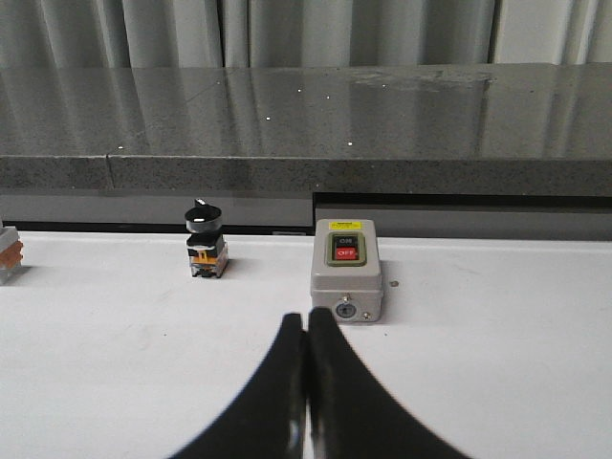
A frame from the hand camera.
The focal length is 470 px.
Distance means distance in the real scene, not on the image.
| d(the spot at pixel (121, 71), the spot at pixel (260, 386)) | 108.4 cm |
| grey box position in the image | (346, 270) |
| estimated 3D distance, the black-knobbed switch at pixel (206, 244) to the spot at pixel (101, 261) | 13.3 cm |
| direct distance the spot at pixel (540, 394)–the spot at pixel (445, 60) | 91.2 cm |
